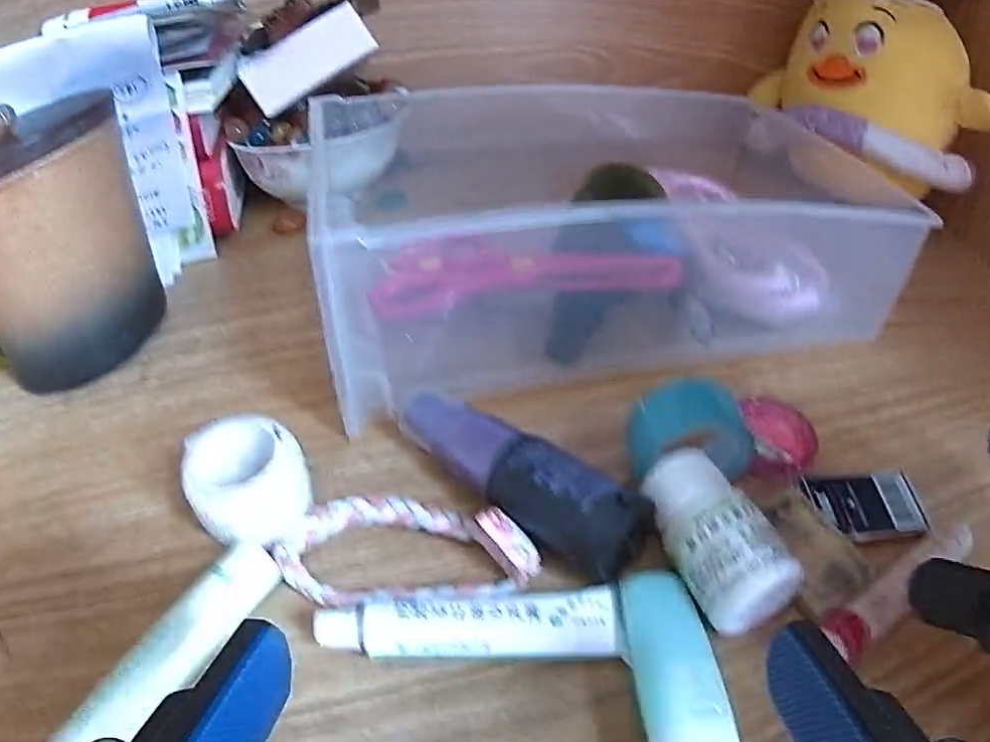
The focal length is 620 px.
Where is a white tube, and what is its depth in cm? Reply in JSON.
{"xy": [469, 616], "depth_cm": 15.1}
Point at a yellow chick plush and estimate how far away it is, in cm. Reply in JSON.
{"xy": [881, 58], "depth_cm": 29.2}
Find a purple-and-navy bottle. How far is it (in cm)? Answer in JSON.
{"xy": [529, 476], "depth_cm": 16.9}
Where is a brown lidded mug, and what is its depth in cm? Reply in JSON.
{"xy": [46, 239], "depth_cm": 16.9}
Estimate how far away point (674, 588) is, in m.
0.160
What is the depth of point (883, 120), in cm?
30.6
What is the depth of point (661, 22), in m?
0.364
